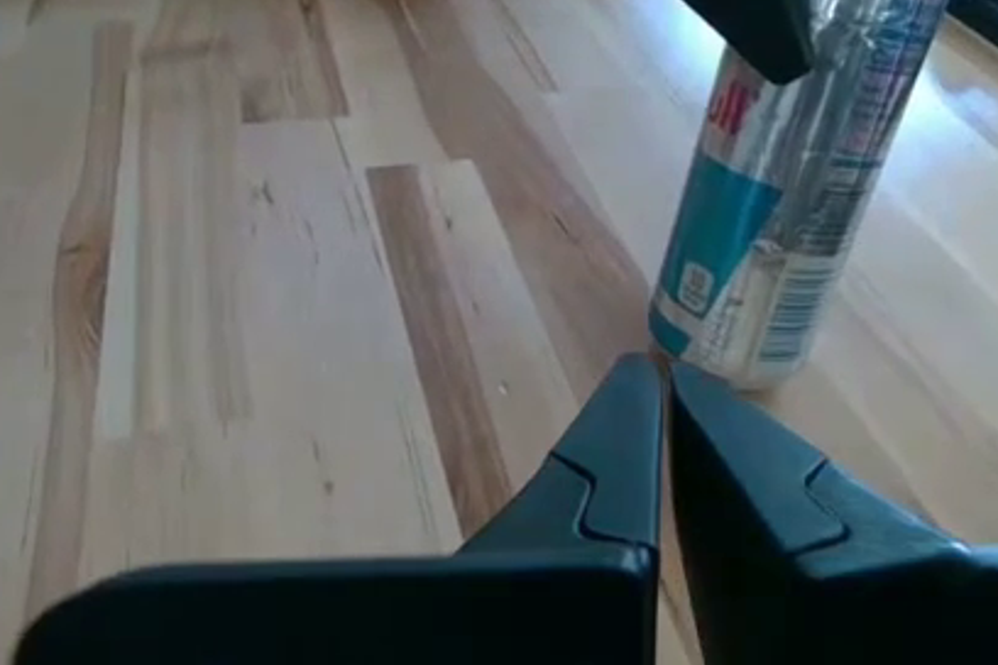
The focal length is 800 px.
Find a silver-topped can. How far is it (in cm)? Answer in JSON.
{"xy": [793, 140], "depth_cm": 20.8}
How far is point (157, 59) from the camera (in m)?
0.357
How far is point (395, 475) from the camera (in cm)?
21.7
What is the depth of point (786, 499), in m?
0.066
